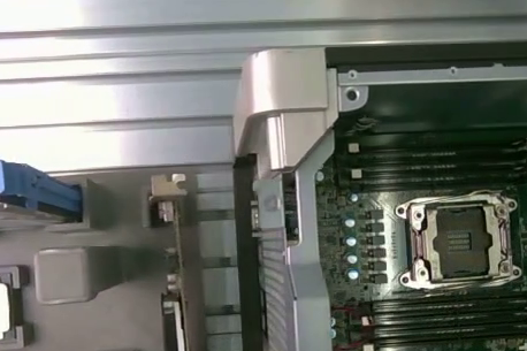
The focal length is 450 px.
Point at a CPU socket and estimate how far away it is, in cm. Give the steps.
Position in the image: (458, 233)
Edges: (411, 243), (510, 238)
Size in pixels = √((510 − 411)² + (243 − 238)²) = 99 px
Physical size ≈ 8.3 cm
Depth = focal length × physical size / size in pixels = 450 × 8.3 / 99 = 37.7 cm
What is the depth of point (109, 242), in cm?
37.1
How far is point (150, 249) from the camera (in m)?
0.372
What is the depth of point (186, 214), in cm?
38.1
